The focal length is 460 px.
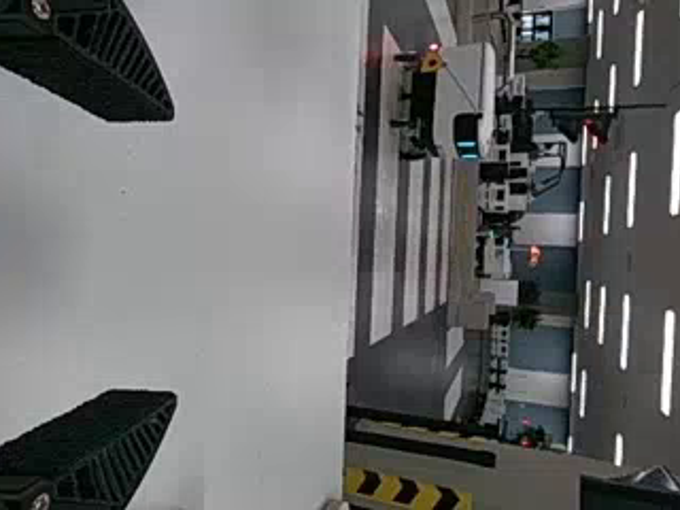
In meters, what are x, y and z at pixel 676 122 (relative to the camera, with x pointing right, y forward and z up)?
(4.030, 5.401, 1.590)

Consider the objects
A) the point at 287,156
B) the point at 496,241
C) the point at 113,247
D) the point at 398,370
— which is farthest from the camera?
the point at 496,241

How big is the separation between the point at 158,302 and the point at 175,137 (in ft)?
0.365

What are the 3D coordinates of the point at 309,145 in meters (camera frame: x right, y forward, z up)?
(-0.033, 0.498, 0.118)

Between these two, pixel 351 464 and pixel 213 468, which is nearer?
pixel 213 468

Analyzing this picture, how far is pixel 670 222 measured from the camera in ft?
18.358

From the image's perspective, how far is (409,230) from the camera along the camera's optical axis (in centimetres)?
412.5

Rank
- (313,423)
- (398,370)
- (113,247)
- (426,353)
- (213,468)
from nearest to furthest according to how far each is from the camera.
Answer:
1. (113,247)
2. (213,468)
3. (313,423)
4. (398,370)
5. (426,353)

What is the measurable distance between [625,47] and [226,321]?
10425 millimetres

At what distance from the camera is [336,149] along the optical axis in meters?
0.568

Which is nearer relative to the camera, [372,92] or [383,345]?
[372,92]

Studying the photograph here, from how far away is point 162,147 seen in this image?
0.302 metres

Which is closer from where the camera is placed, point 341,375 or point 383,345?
point 341,375

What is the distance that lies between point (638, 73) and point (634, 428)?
5514mm

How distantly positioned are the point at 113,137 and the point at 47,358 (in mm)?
125

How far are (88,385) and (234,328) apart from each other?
0.138 m

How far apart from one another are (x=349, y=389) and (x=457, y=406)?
5.971 metres

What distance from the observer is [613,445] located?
7775 millimetres

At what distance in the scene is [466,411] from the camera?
30.895 ft

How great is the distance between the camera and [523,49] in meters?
12.406

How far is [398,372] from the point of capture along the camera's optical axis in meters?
4.037

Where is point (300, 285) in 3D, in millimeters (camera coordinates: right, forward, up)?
(-41, 491, -33)

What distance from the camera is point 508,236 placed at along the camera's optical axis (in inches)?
369.74
